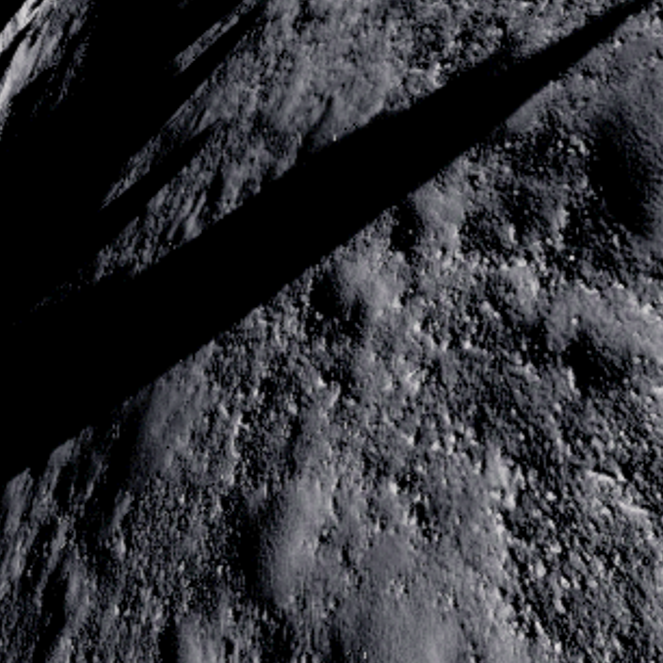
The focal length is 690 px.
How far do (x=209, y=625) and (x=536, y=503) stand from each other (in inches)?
116

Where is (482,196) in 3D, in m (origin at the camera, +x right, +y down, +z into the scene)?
(1.24, -1.14, 5.70)

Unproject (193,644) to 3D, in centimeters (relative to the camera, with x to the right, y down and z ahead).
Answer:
(-109, 237, 590)

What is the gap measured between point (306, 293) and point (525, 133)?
2.56 m

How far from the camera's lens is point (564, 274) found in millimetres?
4815

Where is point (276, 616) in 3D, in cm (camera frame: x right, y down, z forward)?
(-41, 198, 542)

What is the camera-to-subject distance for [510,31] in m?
6.39

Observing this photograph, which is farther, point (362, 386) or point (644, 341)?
point (362, 386)

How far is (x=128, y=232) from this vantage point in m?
11.0

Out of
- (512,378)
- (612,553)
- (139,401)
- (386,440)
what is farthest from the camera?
(139,401)

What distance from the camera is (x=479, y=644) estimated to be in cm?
426

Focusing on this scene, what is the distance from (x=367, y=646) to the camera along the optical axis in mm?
4770

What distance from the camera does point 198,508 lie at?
21.7 feet

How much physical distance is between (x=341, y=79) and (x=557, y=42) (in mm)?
3256

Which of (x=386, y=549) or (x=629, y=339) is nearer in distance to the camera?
(x=629, y=339)

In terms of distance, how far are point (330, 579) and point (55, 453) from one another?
16.9ft

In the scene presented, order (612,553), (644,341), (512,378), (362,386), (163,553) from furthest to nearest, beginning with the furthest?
(163,553) → (362,386) → (512,378) → (644,341) → (612,553)

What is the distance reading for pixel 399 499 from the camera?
5.05 metres

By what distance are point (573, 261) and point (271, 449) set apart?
2990 millimetres

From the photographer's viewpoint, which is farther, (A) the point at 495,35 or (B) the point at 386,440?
(A) the point at 495,35

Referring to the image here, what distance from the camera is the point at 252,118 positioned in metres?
9.85

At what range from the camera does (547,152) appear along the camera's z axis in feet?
17.7

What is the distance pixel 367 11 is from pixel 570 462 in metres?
6.83
